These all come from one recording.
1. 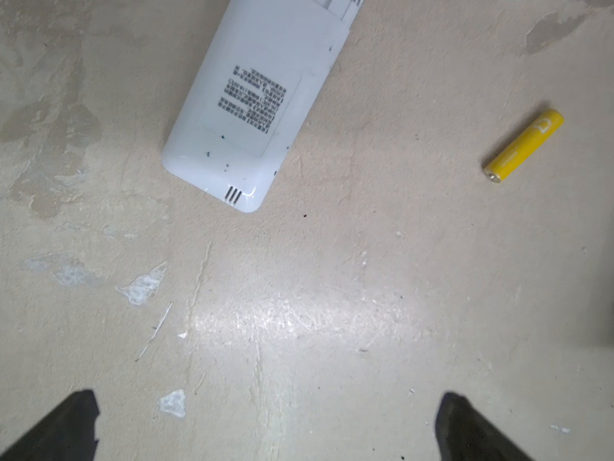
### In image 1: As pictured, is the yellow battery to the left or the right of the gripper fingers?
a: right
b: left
a

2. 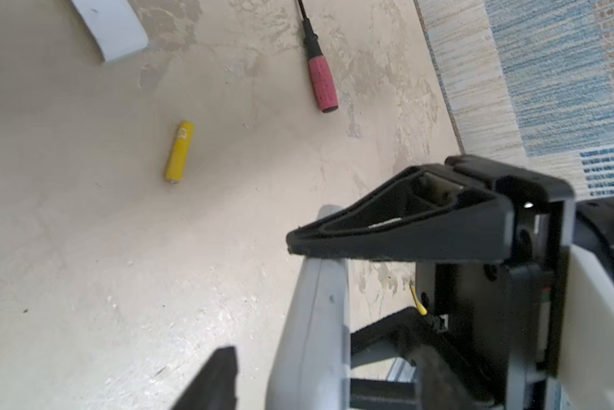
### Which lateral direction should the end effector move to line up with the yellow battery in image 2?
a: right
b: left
b

